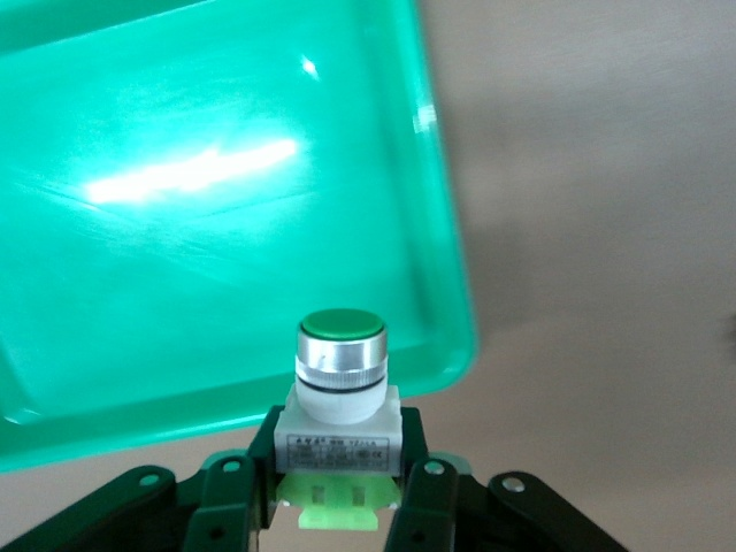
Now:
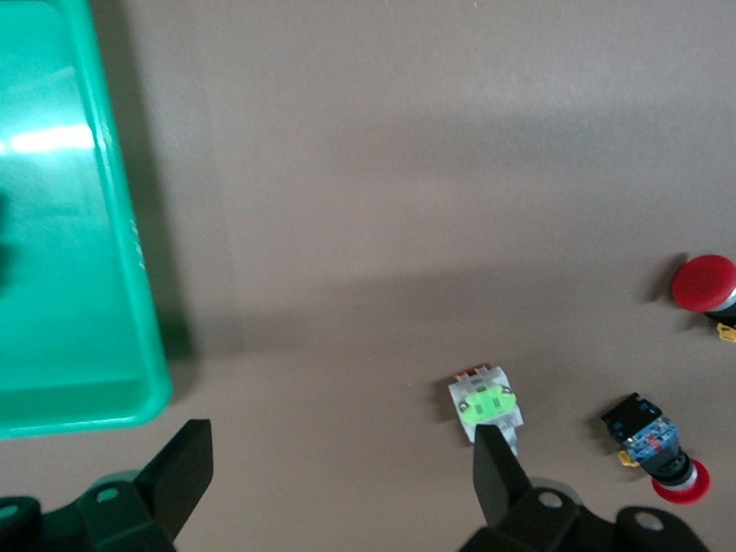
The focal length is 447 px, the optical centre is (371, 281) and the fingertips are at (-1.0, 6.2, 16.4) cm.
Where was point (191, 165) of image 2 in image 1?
[478, 105]
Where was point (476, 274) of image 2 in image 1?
out of view
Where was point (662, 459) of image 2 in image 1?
out of view
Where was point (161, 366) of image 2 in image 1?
[471, 317]
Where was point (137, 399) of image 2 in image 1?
[437, 358]
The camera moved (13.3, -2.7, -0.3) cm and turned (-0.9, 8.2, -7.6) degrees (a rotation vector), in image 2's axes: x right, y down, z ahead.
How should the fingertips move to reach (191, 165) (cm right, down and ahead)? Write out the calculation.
In image 1: (478, 105)
Lens distortion: small
Without the rotation = (478, 105) rotated by (0.9, -8.2, 7.6) degrees = (435, 113)
Parallax in x = 435 − 191 = 244 px
Pixels from centre = 435 − 371 = 64 px
Depth = (focal length × move right − pixels from centre × move ahead) / parallax = (447 × 13.3 − 64 × (-0.3)) / 244 = (5945.1 − (-19.2)) / 244 = 5964.3 / 244 = 24.4 cm
Right of the camera = (x − centre x) × depth / focal length = (191 − 371) × 24.4 / 447 = -9.8 cm
Down from the camera = (y − centre y) × depth / focal length = (165 − 281) × 24.4 / 447 = -6.3 cm
Offset = (right, down, depth) − fingertips = (-9.8, -6.3, 24.4) − (-1.0, 6.2, 16.4) = (-8.8, -12.5, 8.0) cm
Is that point where the fingertips would close? no
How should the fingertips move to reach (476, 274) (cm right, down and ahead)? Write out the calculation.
In image 1: out of view, so can't triangulate
Estimated depth ≈ 28.6 cm
Right of the camera = (x − centre x) × depth / focal length = (476 − 371) × 28.6 / 447 = 6.7 cm
Down from the camera = (y − centre y) × depth / focal length = (274 − 281) × 28.6 / 447 = -0.4 cm
Offset = (right, down, depth) − fingertips = (6.7, -0.4, 28.6) − (-1.0, 6.2, 16.4) = (7.7, -6.6, 12.2) cm
Is that point where the fingertips would close? no
